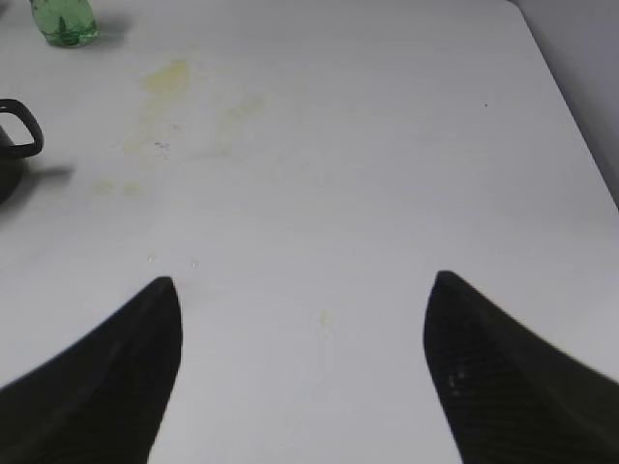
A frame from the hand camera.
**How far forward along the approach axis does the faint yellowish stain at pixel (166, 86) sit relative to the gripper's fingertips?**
40.4cm

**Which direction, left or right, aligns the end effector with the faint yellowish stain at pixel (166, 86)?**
Left

